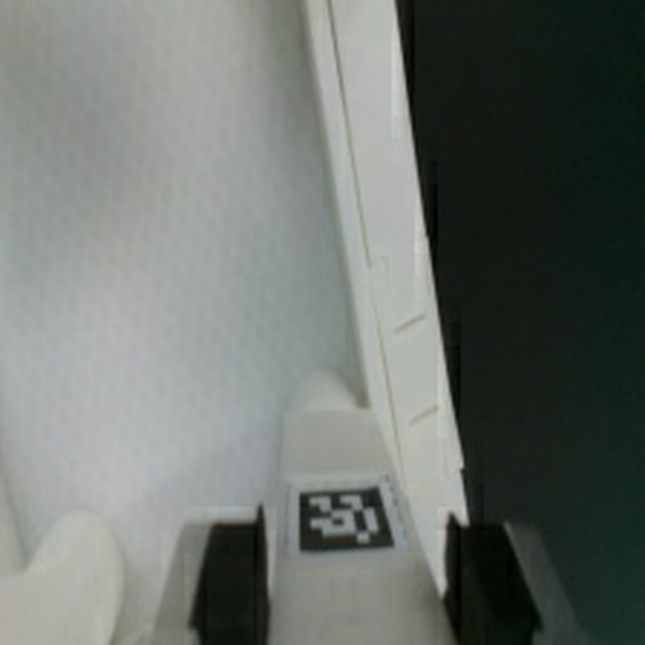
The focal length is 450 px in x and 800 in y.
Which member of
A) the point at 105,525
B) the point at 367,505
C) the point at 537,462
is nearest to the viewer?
the point at 367,505

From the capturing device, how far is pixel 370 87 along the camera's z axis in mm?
152

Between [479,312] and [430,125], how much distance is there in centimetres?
4.9

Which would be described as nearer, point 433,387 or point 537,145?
point 433,387

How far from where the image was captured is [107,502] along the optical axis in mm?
182

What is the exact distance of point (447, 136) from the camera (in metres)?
0.185

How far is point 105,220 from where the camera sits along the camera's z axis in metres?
0.172

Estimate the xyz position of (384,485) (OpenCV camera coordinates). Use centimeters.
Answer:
(1.3, 2.2, 10.3)

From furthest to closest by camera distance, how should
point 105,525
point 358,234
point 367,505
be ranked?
1. point 105,525
2. point 358,234
3. point 367,505

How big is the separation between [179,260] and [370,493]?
10.6 centimetres

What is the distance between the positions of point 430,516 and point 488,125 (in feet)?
0.301

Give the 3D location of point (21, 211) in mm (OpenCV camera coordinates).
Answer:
(-113, -22, 168)

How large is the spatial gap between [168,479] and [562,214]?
6.91 inches

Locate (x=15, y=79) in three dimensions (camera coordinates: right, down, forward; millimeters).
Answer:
(-112, -48, 164)

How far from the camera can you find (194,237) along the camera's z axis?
0.578 feet

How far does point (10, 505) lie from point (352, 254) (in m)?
0.145

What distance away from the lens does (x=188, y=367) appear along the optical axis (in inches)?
7.12

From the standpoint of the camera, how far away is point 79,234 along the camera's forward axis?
172mm

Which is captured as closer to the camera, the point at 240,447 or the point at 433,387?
the point at 433,387

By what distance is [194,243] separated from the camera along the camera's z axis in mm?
176

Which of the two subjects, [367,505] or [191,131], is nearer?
[367,505]

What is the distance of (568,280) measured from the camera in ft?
0.645

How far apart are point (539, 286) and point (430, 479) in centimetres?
7.2
